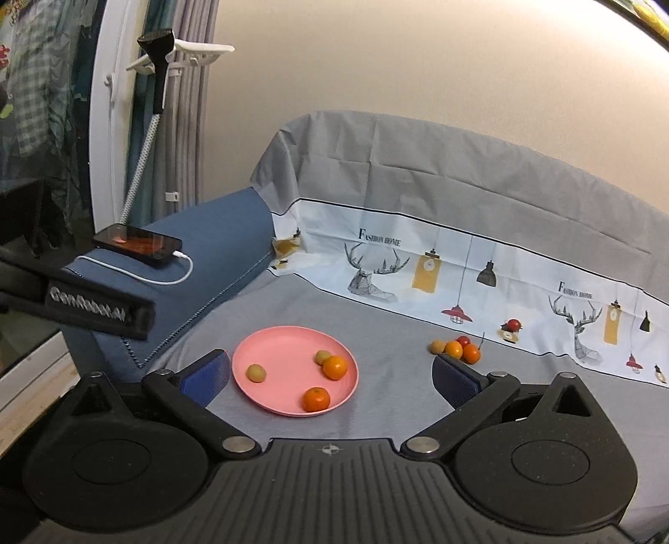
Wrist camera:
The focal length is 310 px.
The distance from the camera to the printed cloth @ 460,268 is 79.6 centimeters.
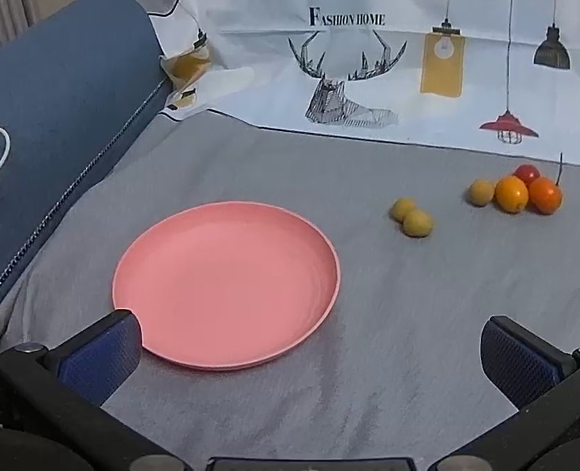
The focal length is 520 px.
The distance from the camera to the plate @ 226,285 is 46.8 centimeters.
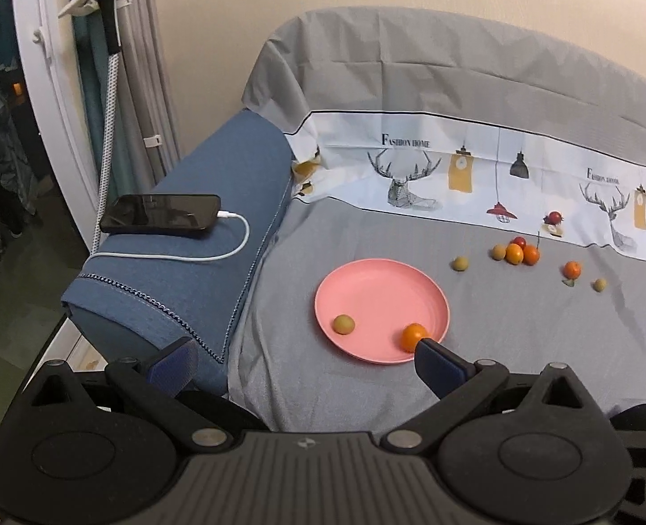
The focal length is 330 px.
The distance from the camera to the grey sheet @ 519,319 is 47.4 centimeters.
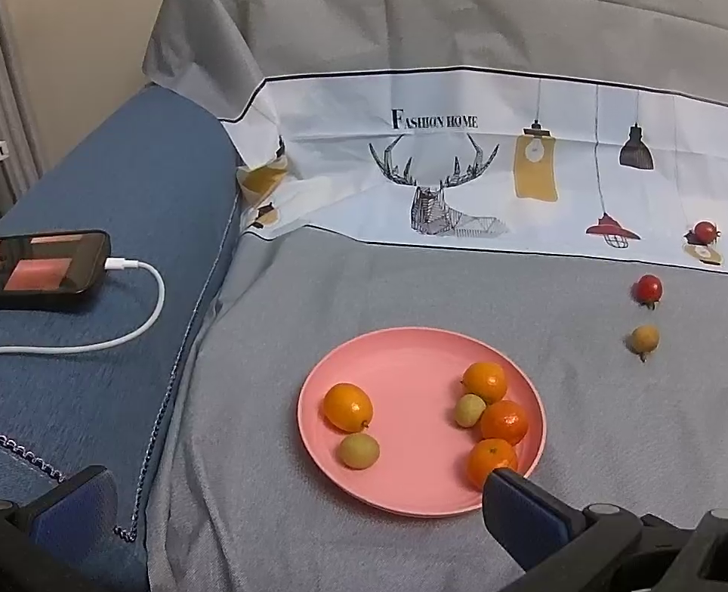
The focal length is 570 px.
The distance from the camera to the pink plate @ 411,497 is 39.5 centimeters.
